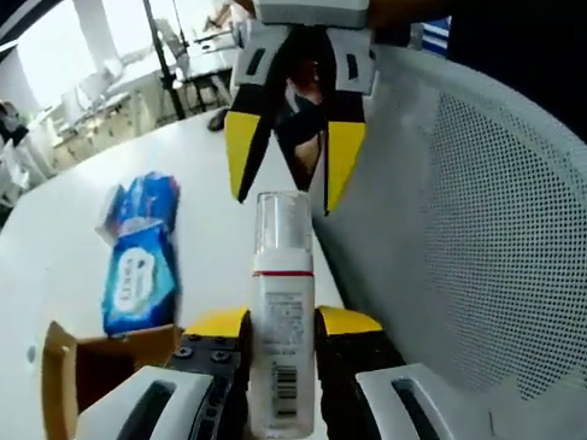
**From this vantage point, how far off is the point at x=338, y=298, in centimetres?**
30.6 cm.

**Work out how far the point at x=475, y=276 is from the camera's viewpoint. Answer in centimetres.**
16.8 cm.

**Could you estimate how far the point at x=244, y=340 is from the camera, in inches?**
3.5 in.

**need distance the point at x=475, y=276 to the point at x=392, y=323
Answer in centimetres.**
12.6 cm.

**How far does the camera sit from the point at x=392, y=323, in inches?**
10.4 in.

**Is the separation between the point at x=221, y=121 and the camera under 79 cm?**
Yes.

